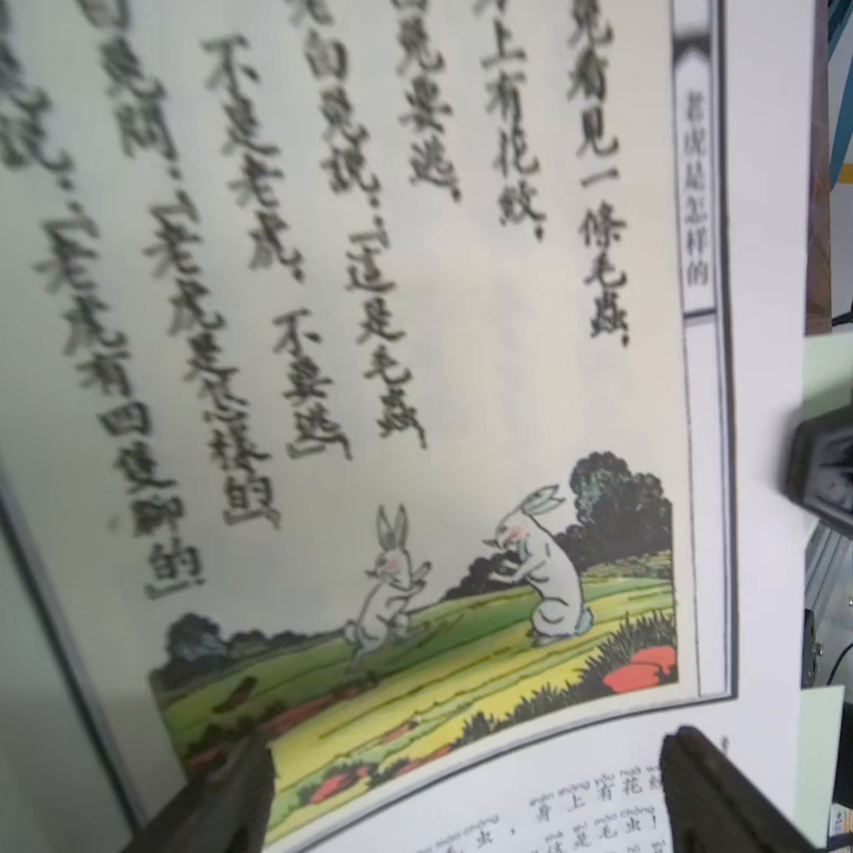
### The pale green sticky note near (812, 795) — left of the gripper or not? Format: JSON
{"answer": false}

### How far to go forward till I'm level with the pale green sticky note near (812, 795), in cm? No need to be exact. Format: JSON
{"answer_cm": 3}

